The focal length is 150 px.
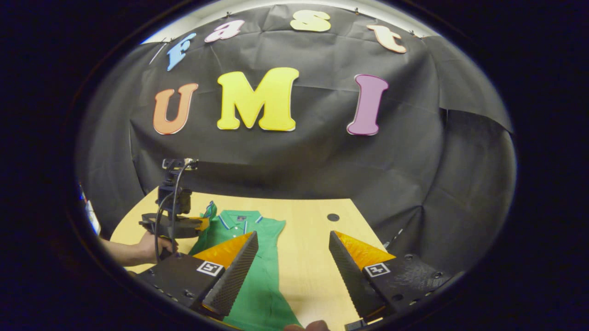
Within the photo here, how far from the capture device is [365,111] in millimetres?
495

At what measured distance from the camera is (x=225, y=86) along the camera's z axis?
0.479m

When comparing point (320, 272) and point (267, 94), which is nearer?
point (320, 272)

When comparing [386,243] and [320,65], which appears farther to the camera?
[386,243]

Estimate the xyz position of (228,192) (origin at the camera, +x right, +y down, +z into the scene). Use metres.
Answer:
(-0.343, 0.133, 0.687)

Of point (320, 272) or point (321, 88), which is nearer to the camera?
point (320, 272)

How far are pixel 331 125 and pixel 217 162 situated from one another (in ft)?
1.742

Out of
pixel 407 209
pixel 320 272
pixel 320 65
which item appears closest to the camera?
pixel 320 272

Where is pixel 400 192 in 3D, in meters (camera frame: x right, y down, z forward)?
(0.530, 0.131, 0.595)

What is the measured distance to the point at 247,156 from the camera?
0.609m

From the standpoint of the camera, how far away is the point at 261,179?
0.663m

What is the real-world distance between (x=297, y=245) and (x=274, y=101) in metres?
0.601

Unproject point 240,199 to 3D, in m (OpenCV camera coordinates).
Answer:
(-0.260, 0.162, 0.645)

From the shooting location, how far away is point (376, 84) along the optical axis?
1.396ft

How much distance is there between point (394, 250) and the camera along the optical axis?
2.014ft

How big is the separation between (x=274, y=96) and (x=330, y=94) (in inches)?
8.44

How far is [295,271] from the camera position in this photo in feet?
1.069

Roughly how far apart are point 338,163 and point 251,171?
0.396 meters

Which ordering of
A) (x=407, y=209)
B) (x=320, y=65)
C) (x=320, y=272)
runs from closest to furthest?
1. (x=320, y=272)
2. (x=320, y=65)
3. (x=407, y=209)

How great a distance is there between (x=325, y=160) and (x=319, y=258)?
1.449ft

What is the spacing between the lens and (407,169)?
0.580m

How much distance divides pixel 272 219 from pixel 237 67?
749mm

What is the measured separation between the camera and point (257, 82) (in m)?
0.476
